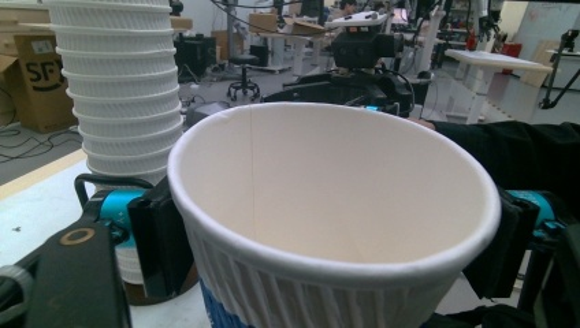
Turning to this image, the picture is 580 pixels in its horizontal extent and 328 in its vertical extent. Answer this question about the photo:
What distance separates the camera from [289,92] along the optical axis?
0.981 ft

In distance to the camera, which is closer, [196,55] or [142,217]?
[142,217]

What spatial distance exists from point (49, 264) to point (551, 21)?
4882 millimetres

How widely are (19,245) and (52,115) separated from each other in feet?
7.495

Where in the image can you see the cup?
(335, 211)

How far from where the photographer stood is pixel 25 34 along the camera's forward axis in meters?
1.857

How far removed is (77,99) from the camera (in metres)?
0.209

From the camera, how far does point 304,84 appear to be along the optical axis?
1.001 feet

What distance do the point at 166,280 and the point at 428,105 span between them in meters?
3.413

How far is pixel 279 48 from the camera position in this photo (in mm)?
4225

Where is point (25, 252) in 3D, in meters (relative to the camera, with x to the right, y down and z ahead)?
(-0.286, 0.097, 0.319)

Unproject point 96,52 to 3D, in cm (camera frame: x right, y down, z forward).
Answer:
(-12.8, -7.3, 19.6)

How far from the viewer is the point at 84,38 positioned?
0.194m

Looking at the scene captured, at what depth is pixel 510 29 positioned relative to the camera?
12.711 feet

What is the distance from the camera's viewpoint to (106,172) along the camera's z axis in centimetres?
22.6

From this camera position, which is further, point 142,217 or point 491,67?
point 491,67

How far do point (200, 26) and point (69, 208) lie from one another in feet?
13.229

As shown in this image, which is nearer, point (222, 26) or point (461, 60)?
point (461, 60)
